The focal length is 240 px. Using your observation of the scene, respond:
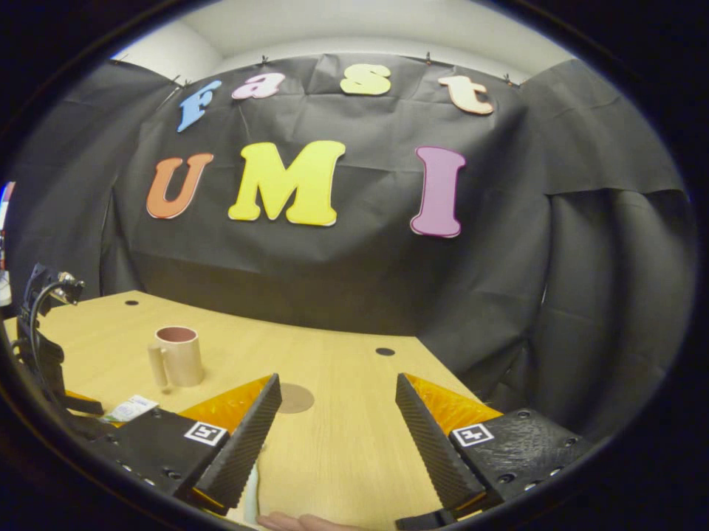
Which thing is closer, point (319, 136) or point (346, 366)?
point (346, 366)

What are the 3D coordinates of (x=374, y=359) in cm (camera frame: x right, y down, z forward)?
(5.5, 27.5, 56.7)

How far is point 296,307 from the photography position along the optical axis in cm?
71.8

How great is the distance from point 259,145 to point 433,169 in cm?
59.3

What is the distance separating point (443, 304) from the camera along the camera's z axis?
0.714 meters

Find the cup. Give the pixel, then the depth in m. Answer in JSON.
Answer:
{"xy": [178, 356], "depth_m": 0.289}

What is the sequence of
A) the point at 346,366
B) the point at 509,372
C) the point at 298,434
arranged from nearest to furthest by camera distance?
1. the point at 298,434
2. the point at 346,366
3. the point at 509,372

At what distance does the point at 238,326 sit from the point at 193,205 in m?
0.516

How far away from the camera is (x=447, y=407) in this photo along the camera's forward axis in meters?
0.094

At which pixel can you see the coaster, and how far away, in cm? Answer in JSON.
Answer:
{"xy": [295, 398], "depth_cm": 34.9}

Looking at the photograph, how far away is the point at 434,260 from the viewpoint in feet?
2.245

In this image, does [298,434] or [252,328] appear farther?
[252,328]

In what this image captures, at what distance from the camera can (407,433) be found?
0.277 meters

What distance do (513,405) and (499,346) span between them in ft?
0.927

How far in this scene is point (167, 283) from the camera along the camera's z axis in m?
0.678

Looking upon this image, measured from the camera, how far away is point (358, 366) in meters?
0.516

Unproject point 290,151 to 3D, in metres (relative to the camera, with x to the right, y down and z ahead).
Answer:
(-0.208, -0.434, 0.686)

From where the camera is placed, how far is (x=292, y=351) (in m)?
0.547

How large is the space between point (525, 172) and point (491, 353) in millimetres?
710
